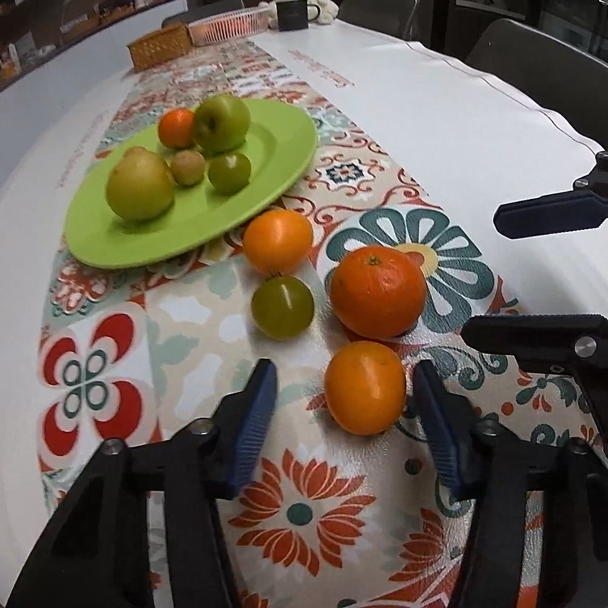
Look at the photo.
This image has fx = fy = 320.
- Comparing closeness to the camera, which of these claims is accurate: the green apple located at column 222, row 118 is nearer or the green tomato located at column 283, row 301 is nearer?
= the green tomato is nearer
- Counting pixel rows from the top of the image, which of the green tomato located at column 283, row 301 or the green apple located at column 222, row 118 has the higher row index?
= the green tomato
